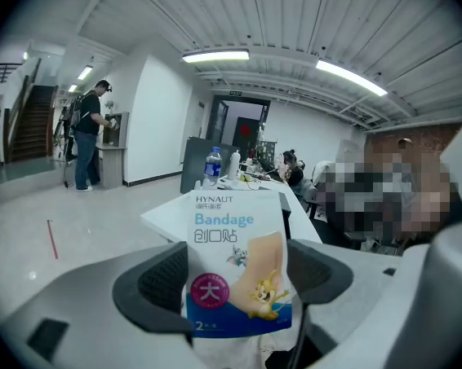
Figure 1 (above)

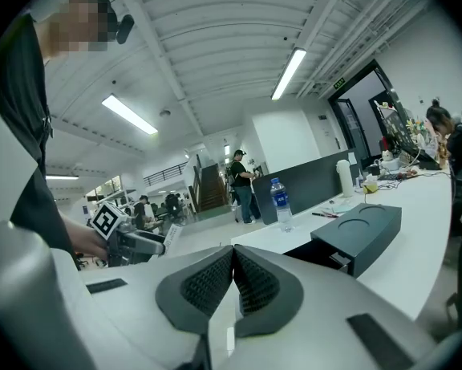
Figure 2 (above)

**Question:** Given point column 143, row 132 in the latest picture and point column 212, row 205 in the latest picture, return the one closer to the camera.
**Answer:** Point column 143, row 132 in the latest picture.

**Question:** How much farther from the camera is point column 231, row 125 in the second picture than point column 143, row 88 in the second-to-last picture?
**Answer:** 6.7 feet.

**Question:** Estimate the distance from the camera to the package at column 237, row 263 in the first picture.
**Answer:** 0.3 feet.

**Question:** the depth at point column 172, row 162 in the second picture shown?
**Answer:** 11.8 feet.

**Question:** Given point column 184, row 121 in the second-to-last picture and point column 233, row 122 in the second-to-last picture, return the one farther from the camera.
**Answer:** Point column 233, row 122 in the second-to-last picture.

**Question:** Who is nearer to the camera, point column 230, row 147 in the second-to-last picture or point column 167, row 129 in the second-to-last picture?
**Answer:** Point column 230, row 147 in the second-to-last picture.

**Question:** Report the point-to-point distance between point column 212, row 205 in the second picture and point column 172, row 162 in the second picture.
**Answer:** 6.1 feet.

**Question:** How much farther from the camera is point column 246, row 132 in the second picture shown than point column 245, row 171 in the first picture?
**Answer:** 6.0 feet.

